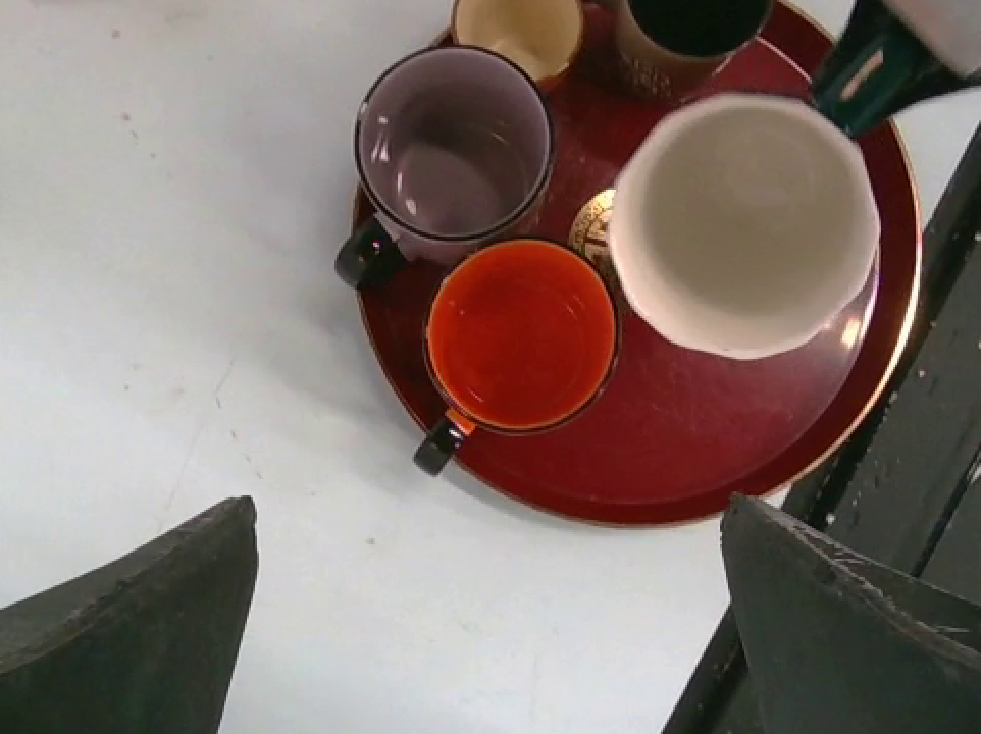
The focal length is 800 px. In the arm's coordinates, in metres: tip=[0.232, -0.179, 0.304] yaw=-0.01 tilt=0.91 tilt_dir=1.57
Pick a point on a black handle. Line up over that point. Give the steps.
Black handle: at (372, 259)
Going straight down, the gripper lands at: (498, 465)
Error right in the image: about -0.058 m
Error up in the image: about 0.098 m
Image right, in the arm's axes = (cos(yaw), sin(yaw)) = (cos(-0.01), sin(-0.01)) = (1.000, -0.010)
Image up, in the arm's axes = (-sin(yaw), cos(yaw)) = (0.010, 1.000)
Move = error right * image right + error up * image up = -0.058 * (1.000, -0.010) + 0.098 * (0.010, 1.000) = (-0.057, 0.099) m
Goal = tip + move = (0.232, -0.179) + (-0.057, 0.099) = (0.175, -0.080) m
Distance to move = sqrt((-0.057)^2 + 0.099^2) = 0.114 m
Lined up to begin with (within 0.02 m)? 0.114 >= 0.02, so no
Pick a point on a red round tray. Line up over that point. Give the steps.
Red round tray: at (688, 429)
Going straight down, the gripper lands at: (498, 465)
Error right in the image: about 0.105 m
Error up in the image: about 0.020 m
Image right, in the arm's axes = (cos(yaw), sin(yaw)) = (cos(-0.01), sin(-0.01)) = (1.000, -0.010)
Image up, in the arm's axes = (-sin(yaw), cos(yaw)) = (0.010, 1.000)
Move = error right * image right + error up * image up = 0.105 * (1.000, -0.010) + 0.020 * (0.010, 1.000) = (0.105, 0.019) m
Goal = tip + move = (0.232, -0.179) + (0.105, 0.019) = (0.337, -0.160) m
Distance to move = sqrt(0.105^2 + 0.019^2) = 0.107 m
Lined up to begin with (within 0.02 m)? 0.107 >= 0.02, so no
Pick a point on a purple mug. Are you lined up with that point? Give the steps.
Purple mug: at (453, 123)
Going straight down, the gripper lands at: (498, 465)
Error right in the image: about -0.023 m
Error up in the image: about 0.182 m
Image right, in the arm's axes = (cos(yaw), sin(yaw)) = (cos(-0.01), sin(-0.01)) = (1.000, -0.010)
Image up, in the arm's axes = (-sin(yaw), cos(yaw)) = (0.010, 1.000)
Move = error right * image right + error up * image up = -0.023 * (1.000, -0.010) + 0.182 * (0.010, 1.000) = (-0.021, 0.182) m
Goal = tip + move = (0.232, -0.179) + (-0.021, 0.182) = (0.211, 0.003) m
Distance to move = sqrt((-0.021)^2 + 0.182^2) = 0.183 m
Lined up (within 0.02 m)? 0.183 >= 0.02, so no
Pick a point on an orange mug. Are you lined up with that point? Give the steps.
Orange mug: at (517, 7)
Going straight down, the gripper lands at: (498, 465)
Error right in the image: about 0.011 m
Error up in the image: about 0.230 m
Image right, in the arm's axes = (cos(yaw), sin(yaw)) = (cos(-0.01), sin(-0.01)) = (1.000, -0.010)
Image up, in the arm's axes = (-sin(yaw), cos(yaw)) = (0.010, 1.000)
Move = error right * image right + error up * image up = 0.011 * (1.000, -0.010) + 0.230 * (0.010, 1.000) = (0.013, 0.230) m
Goal = tip + move = (0.232, -0.179) + (0.013, 0.230) = (0.245, 0.051) m
Distance to move = sqrt(0.013^2 + 0.230^2) = 0.230 m
Lined up (within 0.02 m)? 0.230 >= 0.02, so no
